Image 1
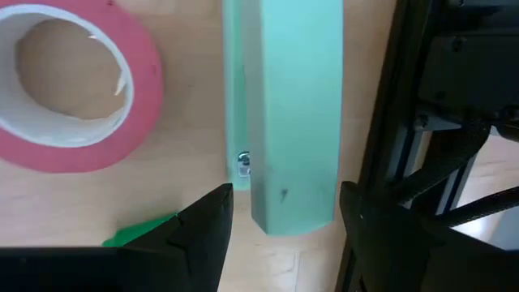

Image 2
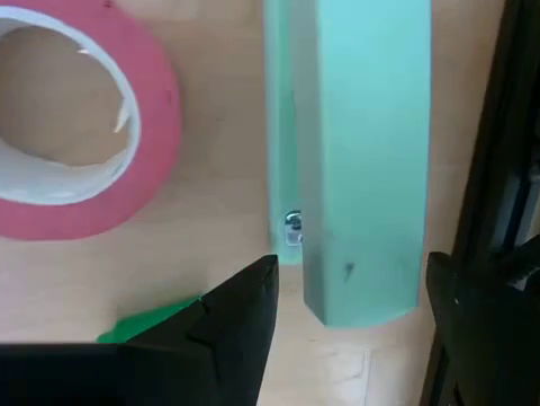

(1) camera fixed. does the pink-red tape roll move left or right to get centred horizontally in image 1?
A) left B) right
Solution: B) right
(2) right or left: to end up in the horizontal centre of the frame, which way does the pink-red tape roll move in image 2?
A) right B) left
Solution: A) right
